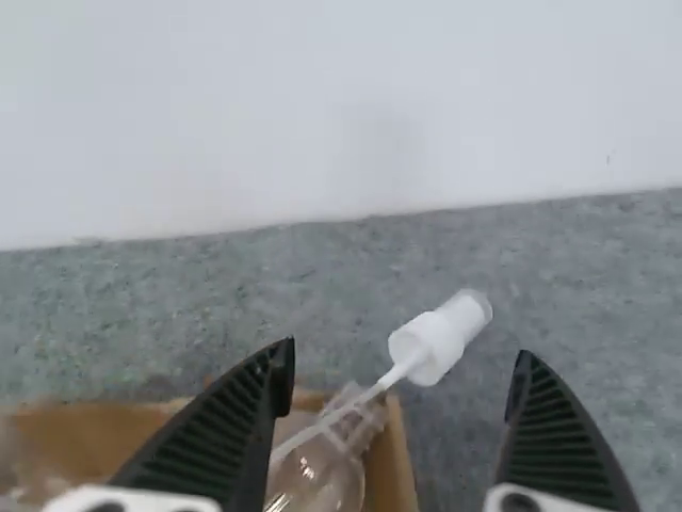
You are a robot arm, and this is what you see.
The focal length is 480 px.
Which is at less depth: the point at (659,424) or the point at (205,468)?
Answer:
point at (205,468)
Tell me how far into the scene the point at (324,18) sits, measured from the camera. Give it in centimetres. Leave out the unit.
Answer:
24.7
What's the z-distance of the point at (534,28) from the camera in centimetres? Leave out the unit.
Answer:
25.8
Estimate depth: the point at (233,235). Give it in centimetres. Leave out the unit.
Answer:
34.6
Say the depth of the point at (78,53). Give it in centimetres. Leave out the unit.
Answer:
24.8
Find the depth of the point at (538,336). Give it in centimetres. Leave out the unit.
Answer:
27.2
